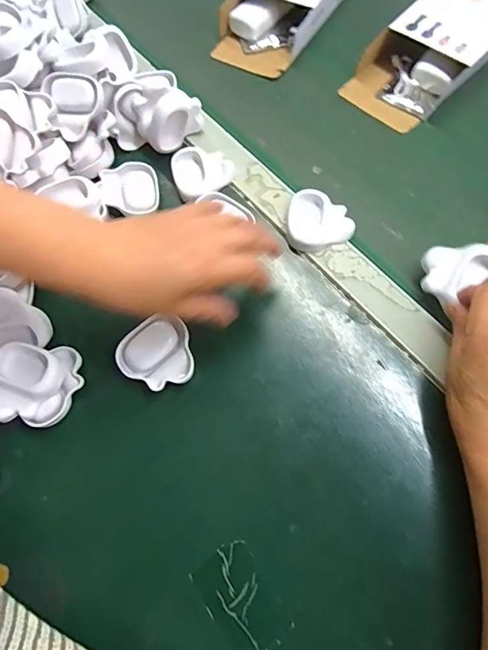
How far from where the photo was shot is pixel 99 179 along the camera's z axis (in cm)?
42.3

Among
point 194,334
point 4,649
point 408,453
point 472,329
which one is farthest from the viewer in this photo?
point 194,334

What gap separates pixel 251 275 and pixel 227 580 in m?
0.22

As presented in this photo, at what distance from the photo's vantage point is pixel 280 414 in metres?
0.36

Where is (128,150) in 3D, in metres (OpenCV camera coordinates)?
(-0.127, -0.193, 0.460)

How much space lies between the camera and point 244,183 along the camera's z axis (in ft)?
1.43

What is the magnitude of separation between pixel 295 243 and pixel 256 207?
61mm

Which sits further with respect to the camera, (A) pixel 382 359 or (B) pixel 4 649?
(A) pixel 382 359

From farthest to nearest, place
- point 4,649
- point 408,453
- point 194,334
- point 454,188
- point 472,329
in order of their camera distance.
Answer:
point 454,188 → point 194,334 → point 408,453 → point 472,329 → point 4,649

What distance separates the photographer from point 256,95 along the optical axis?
1.564 feet

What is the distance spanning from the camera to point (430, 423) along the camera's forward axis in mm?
354

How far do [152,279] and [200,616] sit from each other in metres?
0.24

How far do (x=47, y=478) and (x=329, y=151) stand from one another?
40.3 centimetres

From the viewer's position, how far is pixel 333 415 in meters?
0.36

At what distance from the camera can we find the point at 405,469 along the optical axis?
13.51 inches

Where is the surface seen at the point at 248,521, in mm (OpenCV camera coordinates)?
(3, 144, 340)

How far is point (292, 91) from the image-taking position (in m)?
0.48

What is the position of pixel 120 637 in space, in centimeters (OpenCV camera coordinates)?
(-8.4, 21.0, 31.4)

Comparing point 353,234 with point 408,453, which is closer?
point 408,453

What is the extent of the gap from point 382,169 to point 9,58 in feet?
1.25

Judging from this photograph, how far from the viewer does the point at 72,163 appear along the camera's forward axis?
16.36 inches

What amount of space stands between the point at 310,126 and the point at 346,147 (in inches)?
1.88

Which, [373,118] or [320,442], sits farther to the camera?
[373,118]
